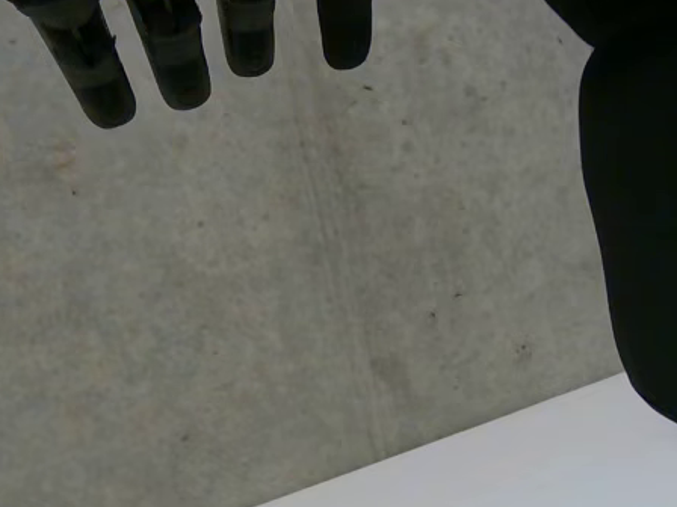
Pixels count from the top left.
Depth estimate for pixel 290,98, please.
65.2 centimetres
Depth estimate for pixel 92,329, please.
60.7 centimetres
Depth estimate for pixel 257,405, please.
65.4 centimetres
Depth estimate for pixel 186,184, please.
62.6 centimetres
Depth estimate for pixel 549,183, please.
74.4 centimetres
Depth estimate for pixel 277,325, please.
65.7 centimetres
